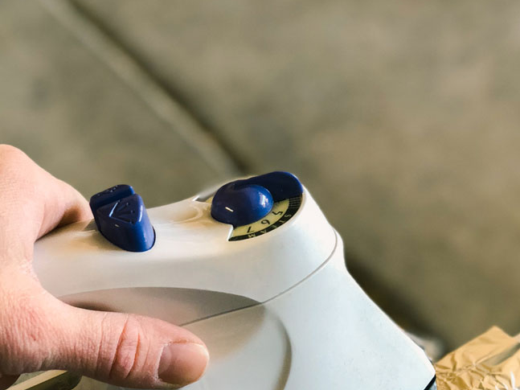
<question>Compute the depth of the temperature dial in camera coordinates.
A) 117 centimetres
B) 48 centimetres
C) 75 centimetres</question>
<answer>B) 48 centimetres</answer>
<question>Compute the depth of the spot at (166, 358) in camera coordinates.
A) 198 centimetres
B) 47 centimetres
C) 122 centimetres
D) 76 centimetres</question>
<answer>B) 47 centimetres</answer>
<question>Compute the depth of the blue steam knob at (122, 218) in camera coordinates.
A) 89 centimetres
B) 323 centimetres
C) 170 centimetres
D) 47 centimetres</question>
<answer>D) 47 centimetres</answer>
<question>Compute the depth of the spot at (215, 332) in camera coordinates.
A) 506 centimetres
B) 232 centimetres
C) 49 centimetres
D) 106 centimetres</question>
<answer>C) 49 centimetres</answer>
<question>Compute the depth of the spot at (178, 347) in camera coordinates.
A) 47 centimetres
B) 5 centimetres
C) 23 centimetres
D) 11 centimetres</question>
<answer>A) 47 centimetres</answer>
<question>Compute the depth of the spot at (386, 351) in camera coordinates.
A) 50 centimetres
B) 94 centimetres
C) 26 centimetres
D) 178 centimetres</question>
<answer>A) 50 centimetres</answer>
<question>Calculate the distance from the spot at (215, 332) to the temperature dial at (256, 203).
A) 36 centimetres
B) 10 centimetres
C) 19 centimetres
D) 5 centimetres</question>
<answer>D) 5 centimetres</answer>
